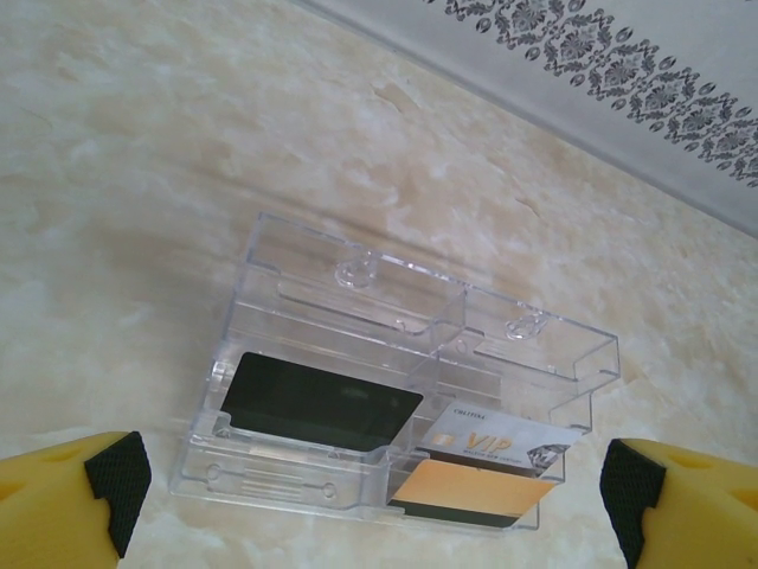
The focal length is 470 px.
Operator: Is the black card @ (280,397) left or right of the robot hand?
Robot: left
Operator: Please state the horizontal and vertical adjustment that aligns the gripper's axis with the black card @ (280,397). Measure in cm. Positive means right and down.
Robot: -4.2, 6.2
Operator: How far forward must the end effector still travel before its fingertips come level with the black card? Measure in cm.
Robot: 9.5
